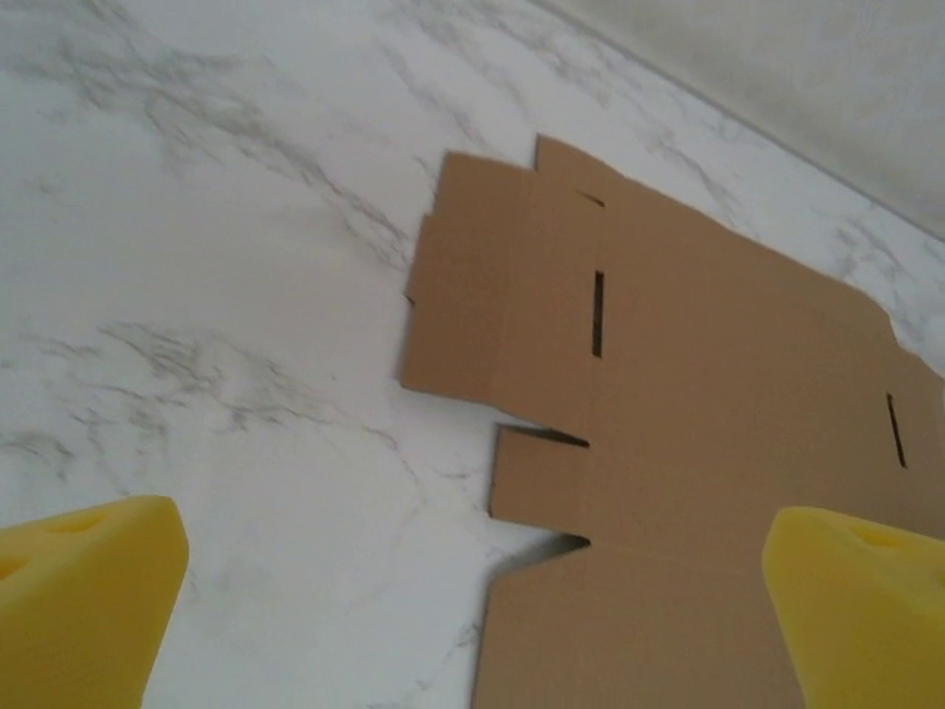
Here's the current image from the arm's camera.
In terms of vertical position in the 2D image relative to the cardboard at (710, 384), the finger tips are further down.
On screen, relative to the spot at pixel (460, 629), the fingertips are higher.
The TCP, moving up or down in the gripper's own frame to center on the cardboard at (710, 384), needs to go 13.4 centimeters down.
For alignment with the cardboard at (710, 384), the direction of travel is right.
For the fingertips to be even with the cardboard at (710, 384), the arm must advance 25.5 centimeters.
